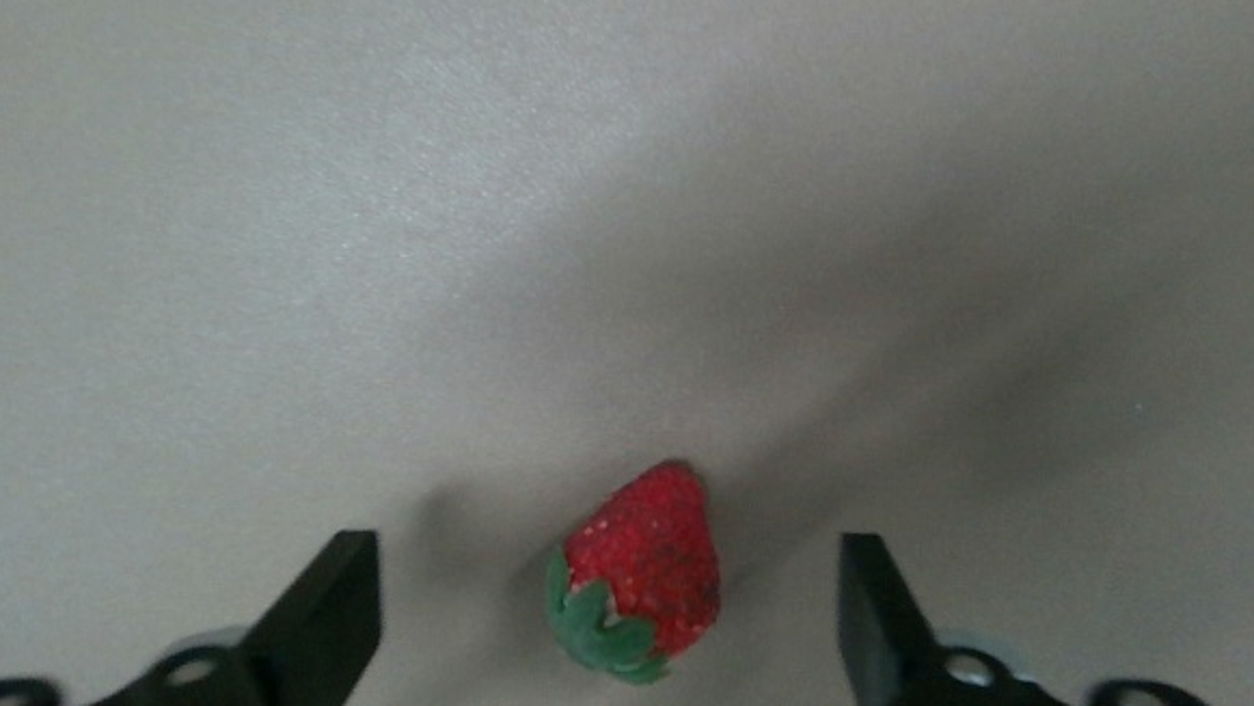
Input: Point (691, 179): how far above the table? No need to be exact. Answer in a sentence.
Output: Point (691, 179) is 0 centimeters above the table.
